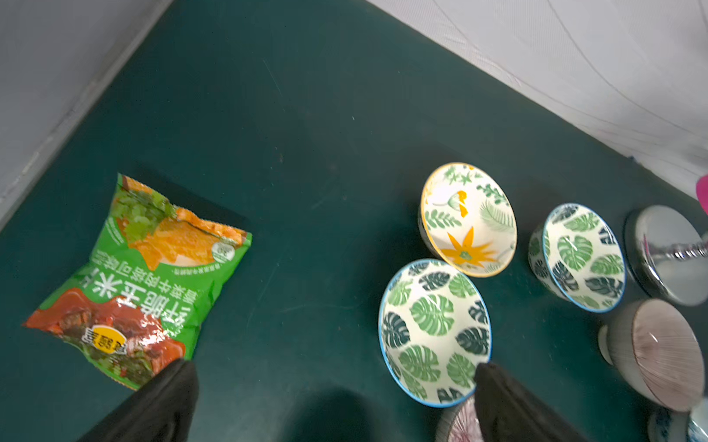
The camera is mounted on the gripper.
between the point at (457, 427) and the point at (68, 245) which is further from camera the point at (457, 427)
Depth reading at the point at (449, 281) (inches)? 12.4 inches
So how far is the point at (677, 382) from the point at (328, 414) (inches)? 16.0 inches
Estimate the distance that separates the point at (434, 385) and the point at (663, 192). I need it in inches. 21.8 inches
i need the depth for the point at (434, 385)
I need it in inches. 11.3 inches
Give the depth of the point at (677, 382) relative to the camera. I need it in inches. 14.5 inches
what depth is the point at (328, 414) at
I need it in inches. 11.4 inches
